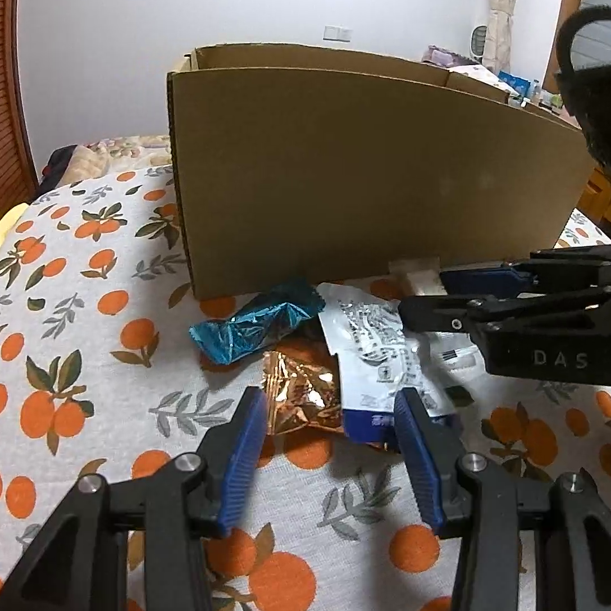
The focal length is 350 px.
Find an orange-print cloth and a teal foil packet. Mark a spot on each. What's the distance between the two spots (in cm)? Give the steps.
Orange-print cloth: pixel (54, 327), depth ≈ 15.4 cm
Teal foil packet: pixel (256, 322), depth ≈ 15.8 cm
Difference in the image plane ≈ 12.8 cm
Depth difference = 15.8 - 15.4 = 0.4 cm
Straight-line distance = √(difference in the image plane² + depth difference²) = √(12.8² + 0.4²) = 12.8 cm
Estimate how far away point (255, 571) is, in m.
0.095
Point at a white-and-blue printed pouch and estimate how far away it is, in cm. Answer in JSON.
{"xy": [380, 366], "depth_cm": 14.5}
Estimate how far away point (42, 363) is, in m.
0.136
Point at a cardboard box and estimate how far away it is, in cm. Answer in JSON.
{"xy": [369, 170], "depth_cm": 15.7}
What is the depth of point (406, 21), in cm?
159.6
